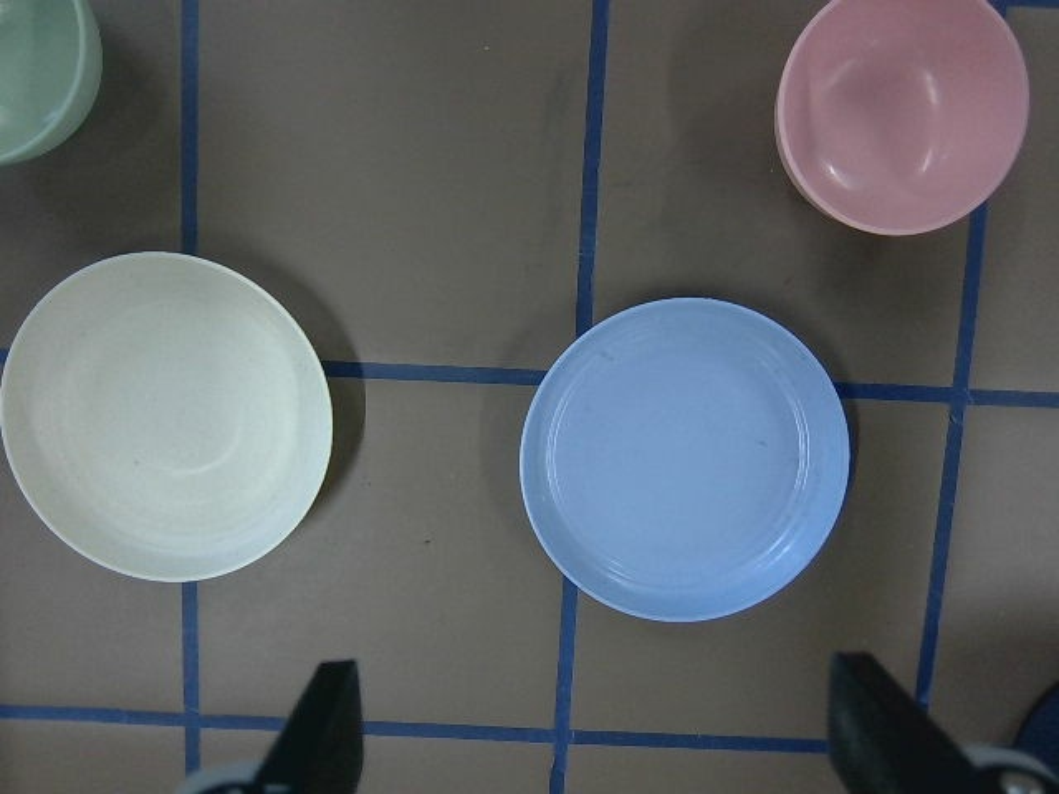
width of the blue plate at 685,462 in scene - 20.1 centimeters
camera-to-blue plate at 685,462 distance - 49.0 centimeters
